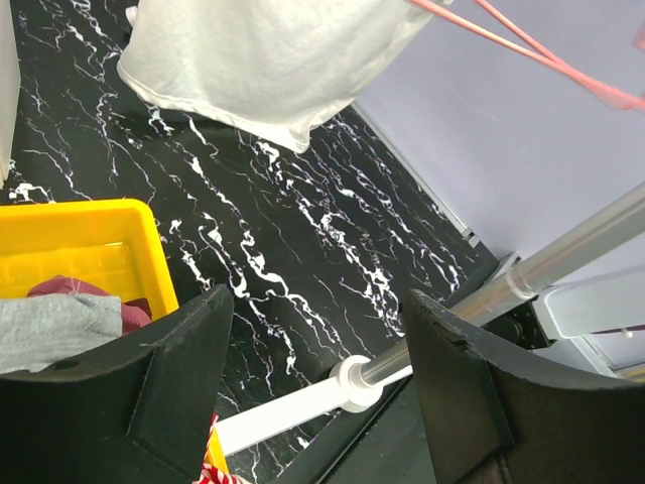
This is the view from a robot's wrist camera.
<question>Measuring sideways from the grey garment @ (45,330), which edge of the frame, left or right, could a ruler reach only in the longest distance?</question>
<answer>right</answer>
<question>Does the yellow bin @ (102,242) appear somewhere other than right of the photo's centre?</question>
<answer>yes</answer>
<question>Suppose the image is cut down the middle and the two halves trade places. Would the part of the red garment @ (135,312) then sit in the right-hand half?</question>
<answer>yes</answer>
